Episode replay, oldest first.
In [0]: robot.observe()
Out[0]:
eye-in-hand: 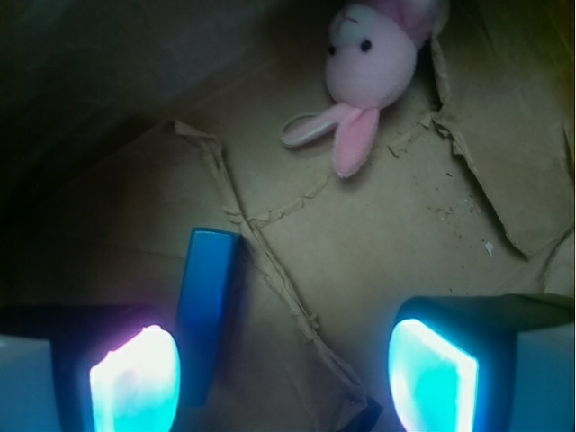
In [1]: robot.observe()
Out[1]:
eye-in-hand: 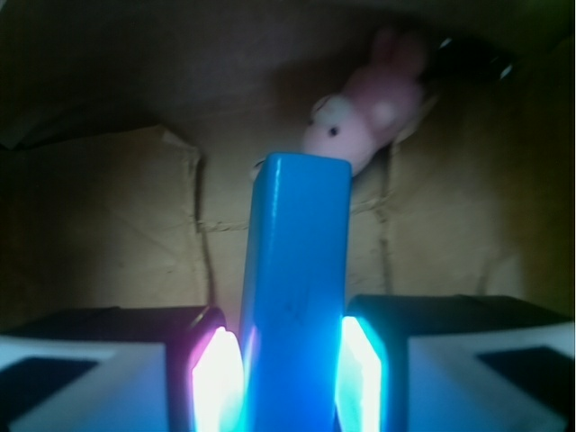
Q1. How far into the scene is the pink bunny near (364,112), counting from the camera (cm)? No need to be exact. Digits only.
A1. 14

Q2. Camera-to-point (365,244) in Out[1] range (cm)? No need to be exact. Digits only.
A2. 18

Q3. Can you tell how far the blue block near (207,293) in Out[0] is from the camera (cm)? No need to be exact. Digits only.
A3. 11

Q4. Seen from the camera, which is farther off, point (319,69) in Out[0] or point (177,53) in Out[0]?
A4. point (319,69) in Out[0]

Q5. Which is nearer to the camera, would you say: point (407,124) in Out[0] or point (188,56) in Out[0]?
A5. point (188,56) in Out[0]

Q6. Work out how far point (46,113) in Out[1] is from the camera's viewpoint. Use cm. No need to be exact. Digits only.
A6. 15

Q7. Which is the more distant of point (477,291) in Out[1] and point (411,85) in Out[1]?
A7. point (477,291) in Out[1]

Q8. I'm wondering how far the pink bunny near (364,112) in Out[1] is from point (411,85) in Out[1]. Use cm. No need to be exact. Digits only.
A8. 3

